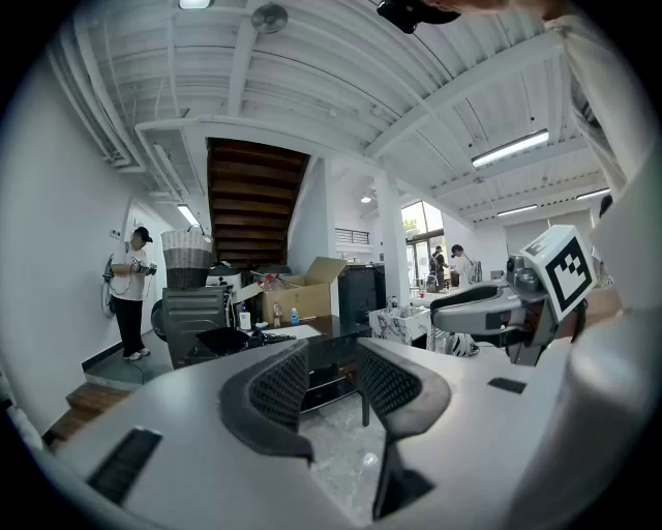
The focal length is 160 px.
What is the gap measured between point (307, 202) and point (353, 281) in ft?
4.238

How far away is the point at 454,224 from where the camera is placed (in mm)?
4330

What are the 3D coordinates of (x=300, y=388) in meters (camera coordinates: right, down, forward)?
(-0.023, 0.088, 0.092)

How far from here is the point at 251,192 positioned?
6.312 feet

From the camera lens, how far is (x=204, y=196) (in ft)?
7.172

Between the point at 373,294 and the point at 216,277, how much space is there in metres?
2.022

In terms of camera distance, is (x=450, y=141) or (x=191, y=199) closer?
(x=450, y=141)

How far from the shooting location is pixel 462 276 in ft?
8.119

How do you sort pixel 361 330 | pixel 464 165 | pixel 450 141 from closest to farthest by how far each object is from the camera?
pixel 361 330
pixel 450 141
pixel 464 165

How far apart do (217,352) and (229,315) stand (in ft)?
1.914

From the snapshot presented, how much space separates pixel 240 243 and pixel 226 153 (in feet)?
5.078

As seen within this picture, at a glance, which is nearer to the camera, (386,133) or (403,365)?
(403,365)

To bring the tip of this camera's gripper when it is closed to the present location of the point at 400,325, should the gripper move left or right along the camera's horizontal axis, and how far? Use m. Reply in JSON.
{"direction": "right", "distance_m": 0.579}

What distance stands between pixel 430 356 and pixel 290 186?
2.498m

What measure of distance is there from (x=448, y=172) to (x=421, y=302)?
2.423 meters

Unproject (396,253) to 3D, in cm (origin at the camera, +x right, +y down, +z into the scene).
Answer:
(80.5, -14.1, 188.4)

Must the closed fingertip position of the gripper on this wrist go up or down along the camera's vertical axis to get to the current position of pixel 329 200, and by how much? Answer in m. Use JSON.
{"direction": "up", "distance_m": 0.791}

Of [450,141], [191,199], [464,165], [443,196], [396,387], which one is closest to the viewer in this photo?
[396,387]

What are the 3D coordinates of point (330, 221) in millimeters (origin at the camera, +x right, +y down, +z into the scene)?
(-24, -484, 1708)

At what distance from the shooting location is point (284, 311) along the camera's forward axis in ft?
3.800

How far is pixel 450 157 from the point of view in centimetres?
186.7

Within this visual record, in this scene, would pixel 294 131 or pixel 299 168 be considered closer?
pixel 294 131

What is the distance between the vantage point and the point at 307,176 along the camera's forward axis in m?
2.074

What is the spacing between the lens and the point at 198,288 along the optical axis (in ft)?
3.175

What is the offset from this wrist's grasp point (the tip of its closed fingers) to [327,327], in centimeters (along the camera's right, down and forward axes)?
(-4.4, 37.6, 90.6)

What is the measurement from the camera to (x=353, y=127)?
1.539 m

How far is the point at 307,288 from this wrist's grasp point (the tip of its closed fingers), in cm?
115.8
